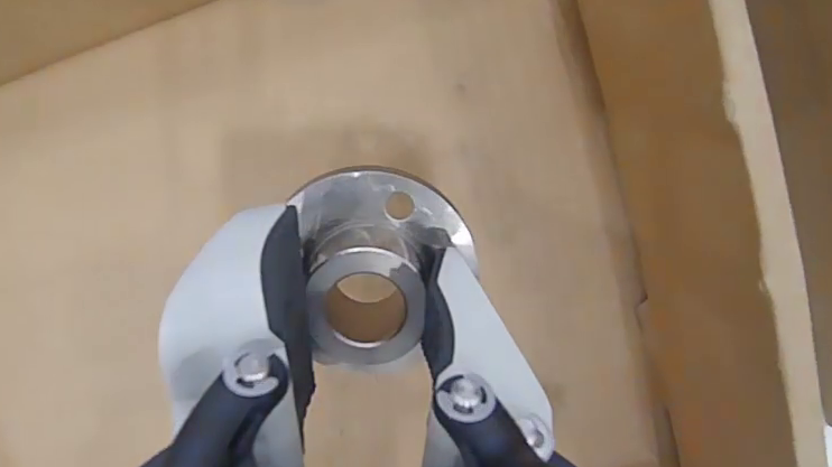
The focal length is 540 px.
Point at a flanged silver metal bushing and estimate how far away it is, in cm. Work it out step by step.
Pixel: (366, 222)
Edges: (373, 168), (403, 356)
Size in pixels = √((403 − 373)² + (356 − 168)²) = 190 px
True size ≈ 4.9 cm
Depth = focal length × true size ÷ size in pixels = 540 × 4.9 ÷ 190 = 13.9 cm
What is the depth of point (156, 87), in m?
0.17
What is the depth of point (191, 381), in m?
0.10
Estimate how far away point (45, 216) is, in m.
0.19
